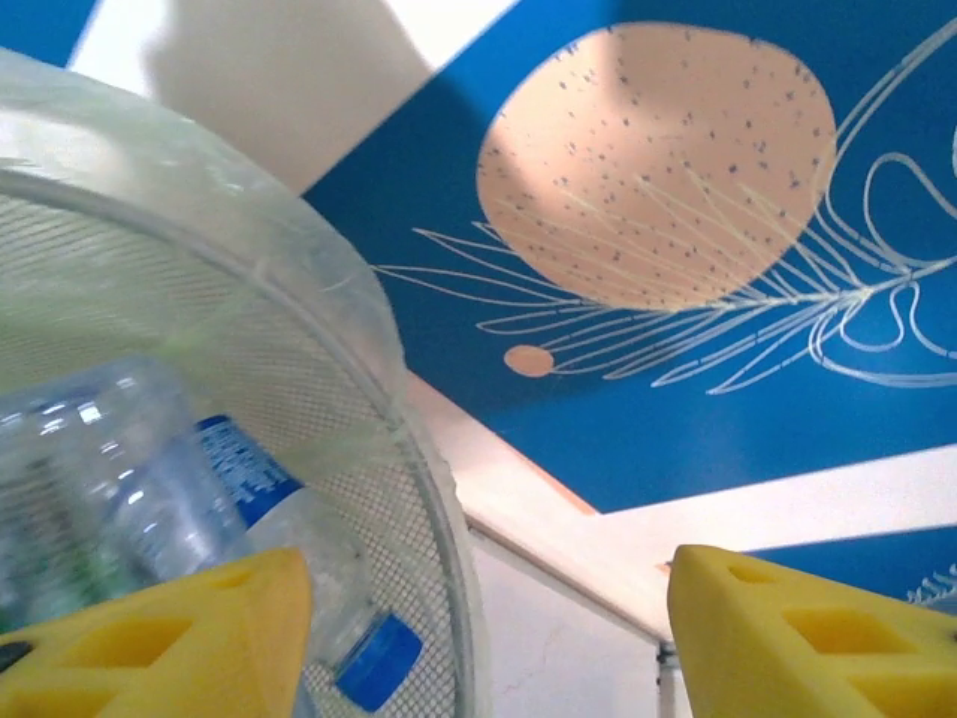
gripper right or left of the blue cap at (x=383, y=658)? Answer: Right.
In the wrist camera's frame, what's the left/right, up/down and forward/back translation from the blue label at (x=257, y=482) to the blue cap at (x=383, y=658)? Answer: 1.6 inches to the right; 2.4 inches down; 0.2 inches forward.
Which direction on screen, down or up, brings the blue label to the blue-capped bottle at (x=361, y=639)? Answer: Down.
right or left: the blue-capped bottle position relative to gripper in the photo? Answer: Left.
